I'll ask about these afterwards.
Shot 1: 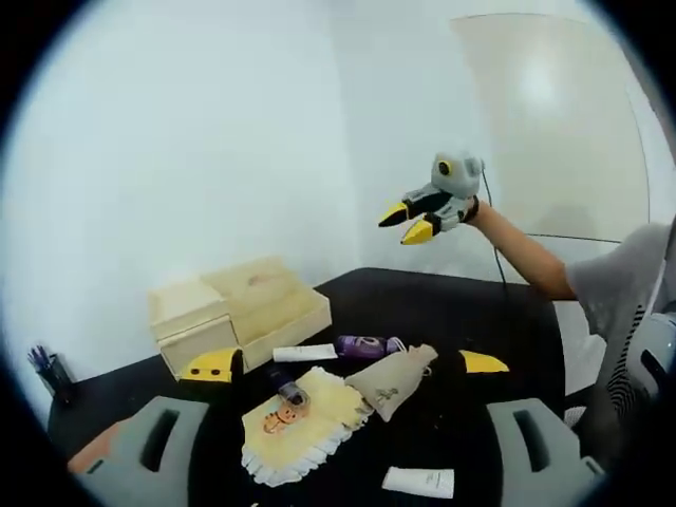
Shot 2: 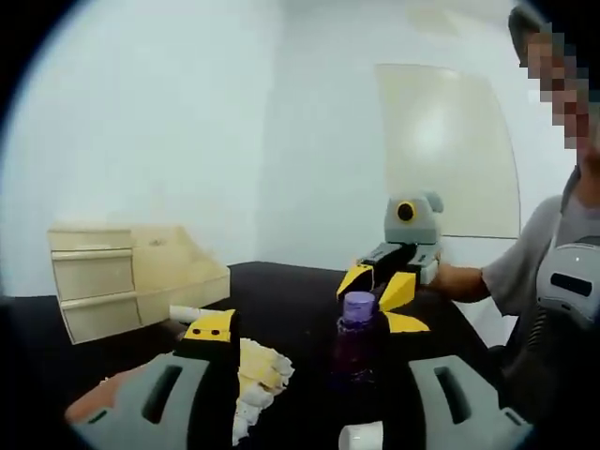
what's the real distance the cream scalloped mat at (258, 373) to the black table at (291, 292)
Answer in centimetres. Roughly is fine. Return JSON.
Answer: {"result_cm": 32}
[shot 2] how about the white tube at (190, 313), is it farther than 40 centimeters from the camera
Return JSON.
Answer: {"result": false}
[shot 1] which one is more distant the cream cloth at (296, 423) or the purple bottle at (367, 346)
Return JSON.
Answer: {"result": "purple bottle"}
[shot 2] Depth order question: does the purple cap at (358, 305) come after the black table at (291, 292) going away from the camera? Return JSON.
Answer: {"result": false}
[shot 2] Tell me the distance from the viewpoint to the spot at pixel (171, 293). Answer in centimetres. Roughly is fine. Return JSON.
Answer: {"result_cm": 25}
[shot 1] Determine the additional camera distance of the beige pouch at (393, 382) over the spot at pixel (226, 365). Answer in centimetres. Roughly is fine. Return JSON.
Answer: {"result_cm": 16}
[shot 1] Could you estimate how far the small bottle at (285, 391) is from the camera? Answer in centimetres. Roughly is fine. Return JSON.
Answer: {"result_cm": 23}
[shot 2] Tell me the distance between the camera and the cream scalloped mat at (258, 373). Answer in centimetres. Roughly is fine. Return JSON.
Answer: {"result_cm": 14}
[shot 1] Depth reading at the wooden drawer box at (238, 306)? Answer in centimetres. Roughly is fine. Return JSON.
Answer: {"result_cm": 44}
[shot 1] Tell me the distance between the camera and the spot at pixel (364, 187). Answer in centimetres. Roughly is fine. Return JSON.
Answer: {"result_cm": 80}
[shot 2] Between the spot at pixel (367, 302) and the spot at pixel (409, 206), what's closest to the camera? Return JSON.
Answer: {"result": "spot at pixel (367, 302)"}
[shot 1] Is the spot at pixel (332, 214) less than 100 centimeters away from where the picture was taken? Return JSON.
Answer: {"result": true}
